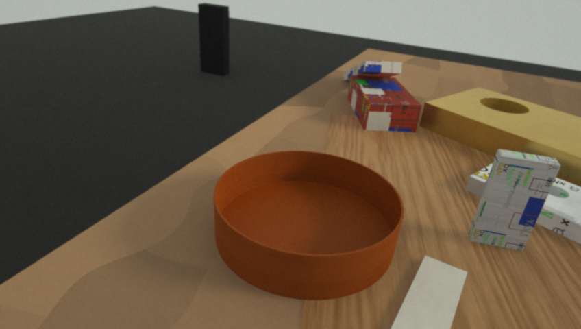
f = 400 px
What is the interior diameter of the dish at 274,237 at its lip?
12.0 cm
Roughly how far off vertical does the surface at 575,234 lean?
0°
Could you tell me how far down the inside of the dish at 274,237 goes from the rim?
2.7 cm
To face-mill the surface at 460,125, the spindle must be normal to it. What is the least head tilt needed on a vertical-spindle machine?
90°
